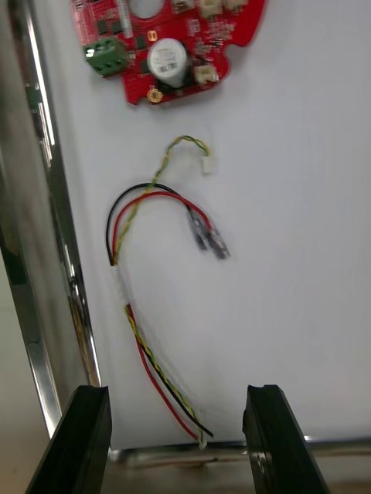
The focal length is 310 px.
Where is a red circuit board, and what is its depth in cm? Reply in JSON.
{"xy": [210, 40], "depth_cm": 13.2}
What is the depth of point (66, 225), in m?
0.166
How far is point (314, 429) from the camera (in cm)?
19.0
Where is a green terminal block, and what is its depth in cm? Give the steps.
Pixel: (106, 57)
Opposite edges: (88, 63), (126, 49)
Span in the image = sqrt((126 - 88)^2 + (63 - 49)^2) = 40 px
Physical span: about 1.9 cm
Distance = focal length * physical span / span in the image = 310 * 1.9 / 40 = 14.7 cm
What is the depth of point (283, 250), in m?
0.163
